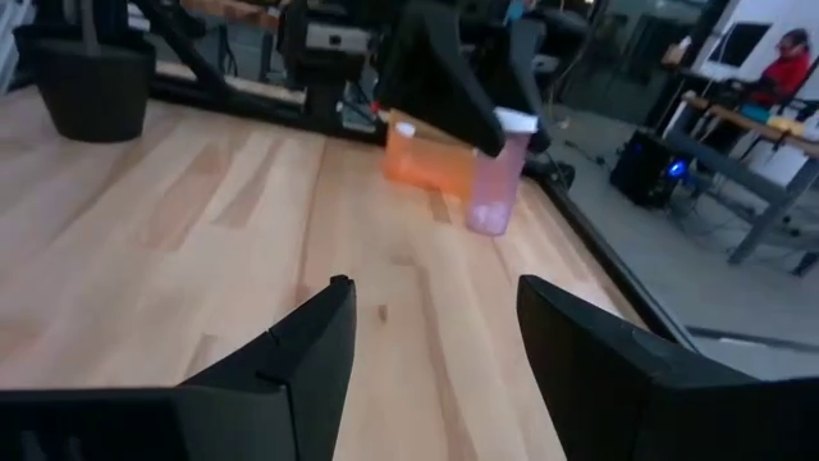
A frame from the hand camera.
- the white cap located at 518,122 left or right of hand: right
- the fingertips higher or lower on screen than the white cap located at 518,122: lower
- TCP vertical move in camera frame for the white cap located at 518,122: up
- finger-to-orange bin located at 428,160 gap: 44.0 cm
